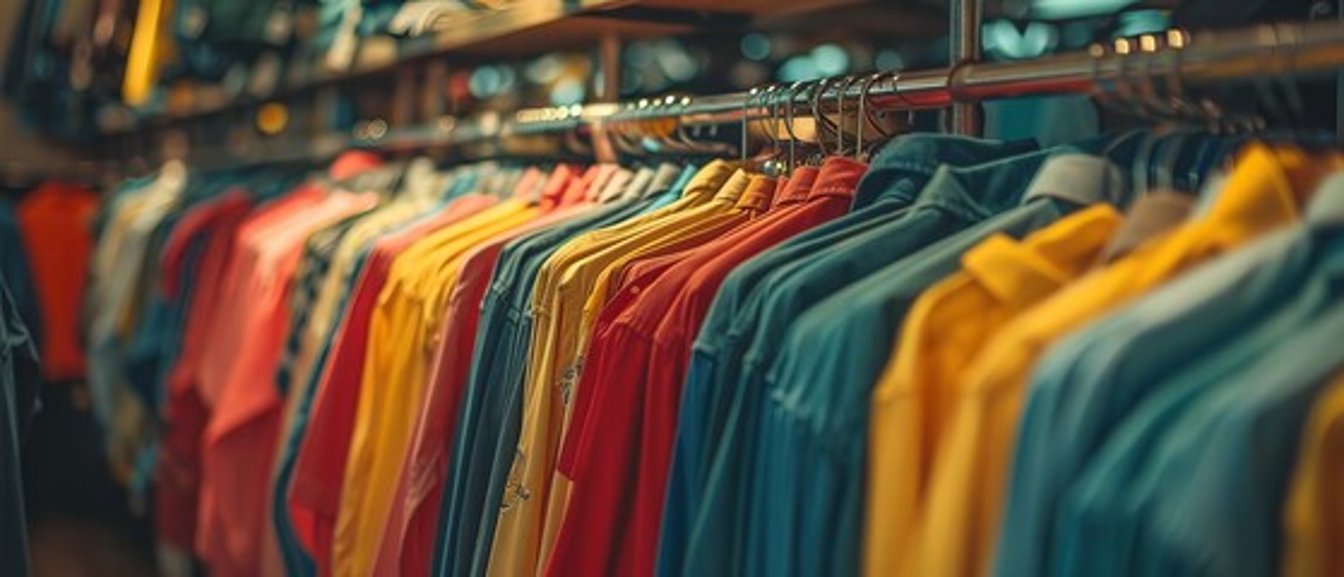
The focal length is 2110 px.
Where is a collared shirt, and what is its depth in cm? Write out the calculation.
Pixel: (186, 364)
Edges: (169, 542), (224, 195)
Size in the image = sqrt((224 - 169)^2 + (542 - 195)^2) = 351 px
True size ≈ 63.6 cm
Distance from the camera = focal length * true size / size in the image = 2110 * 63.6 / 351 = 382.3 cm
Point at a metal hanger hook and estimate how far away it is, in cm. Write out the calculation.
Pixel: (866, 109)
Edges: (854, 155), (878, 73)
Size in the image = sqrt((878 - 854)^2 + (155 - 73)^2) = 85 px
True size ≈ 9.1 cm
Distance from the camera = focal length * true size / size in the image = 2110 * 9.1 / 85 = 225.9 cm
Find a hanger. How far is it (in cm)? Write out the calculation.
Pixel: (818, 121)
Edges: (816, 164), (818, 80)
Size in the image = sqrt((818 - 816)^2 + (164 - 80)^2) = 84 px
True size ≈ 9.3 cm
Distance from the camera = focal length * true size / size in the image = 2110 * 9.3 / 84 = 233.6 cm
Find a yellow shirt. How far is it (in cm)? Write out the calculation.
Pixel: (597, 301)
Edges: (539, 561), (756, 176)
Size in the image = sqrt((756 - 539)^2 + (561 - 176)^2) = 442 px
True size ≈ 48.6 cm
Distance from the camera = focal length * true size / size in the image = 2110 * 48.6 / 442 = 232.0 cm
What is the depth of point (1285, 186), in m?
1.696
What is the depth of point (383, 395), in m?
2.695
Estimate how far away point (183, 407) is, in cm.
378.6
